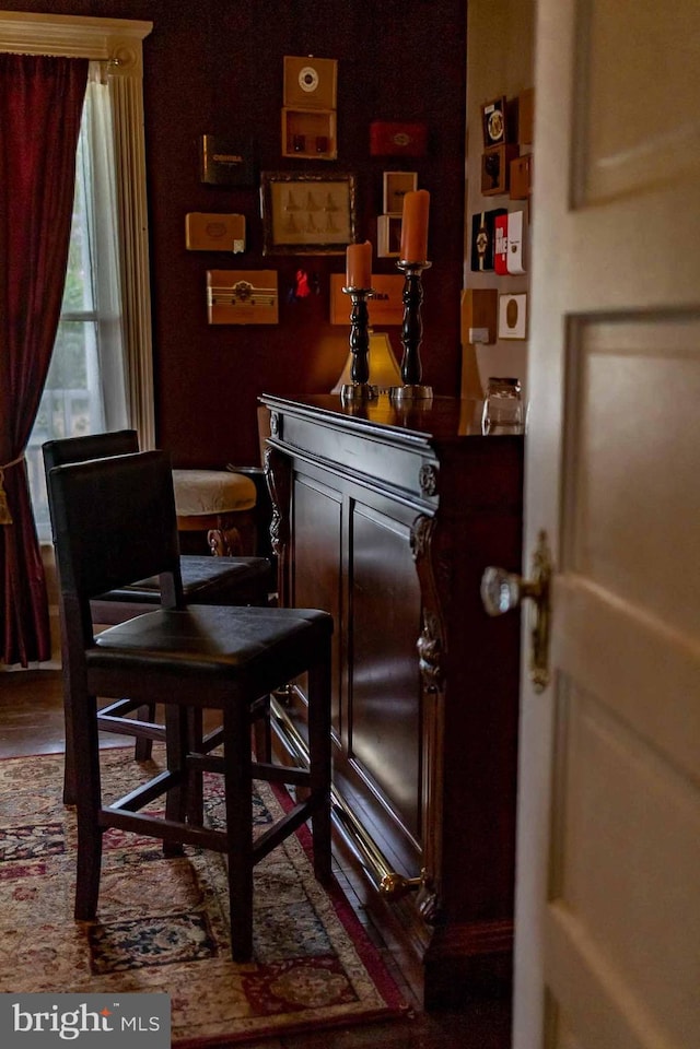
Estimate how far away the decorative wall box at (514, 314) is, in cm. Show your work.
Edges: (512, 293), (512, 340)
Real size ≈ 19.3 cm
Size in pixels = 340 − 293 = 47 px
Focal length ≈ 1060 px
Depth = focal length × real size / size in pixels = 1060 × 19.3 / 47 = 435.3 cm
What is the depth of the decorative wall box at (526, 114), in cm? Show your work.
Edges: (525, 89), (525, 147)
Real size ≈ 22.8 cm
Size in pixels = 147 − 89 = 58 px
Depth = focal length × real size / size in pixels = 1060 × 22.8 / 58 = 416.7 cm
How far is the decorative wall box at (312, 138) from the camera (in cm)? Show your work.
Edges: (281, 134), (337, 134)
Real size ≈ 23.3 cm
Size in pixels = 337 − 281 = 56 px
Depth = focal length × real size / size in pixels = 1060 × 23.3 / 56 = 441.0 cm
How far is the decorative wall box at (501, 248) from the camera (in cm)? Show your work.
Edges: (500, 214), (500, 276)
Real size ≈ 25.4 cm
Size in pixels = 276 − 214 = 62 px
Depth = focal length × real size / size in pixels = 1060 × 25.4 / 62 = 434.3 cm
